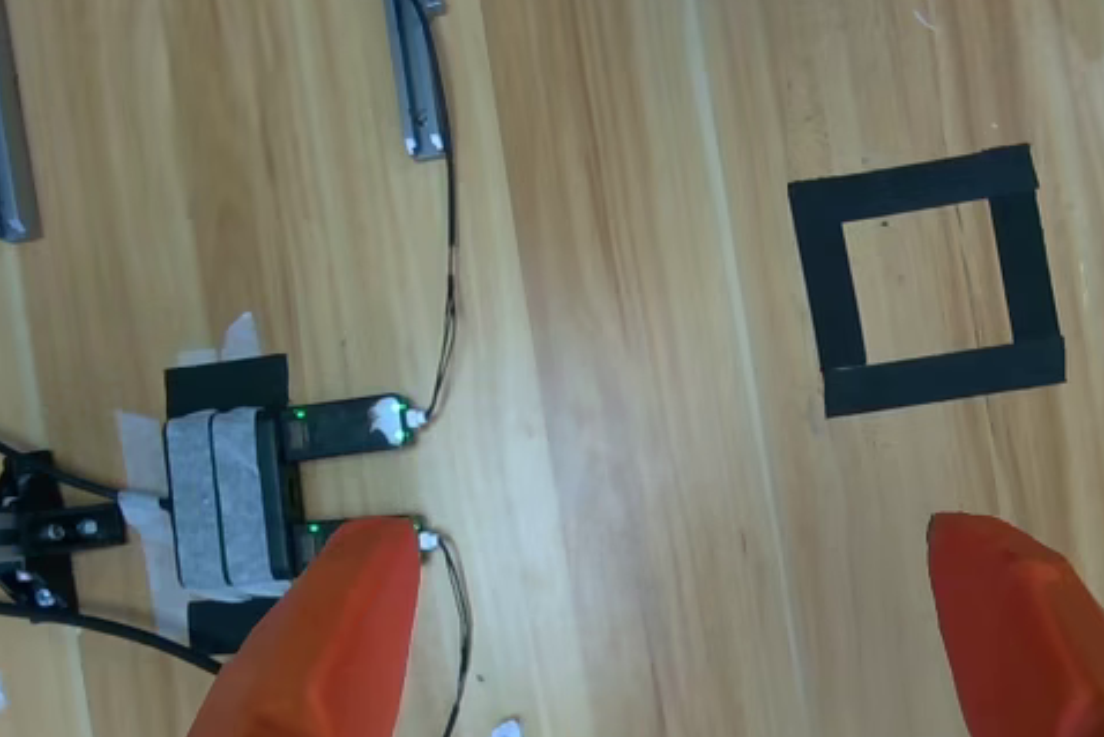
the square, width
[mm]
101
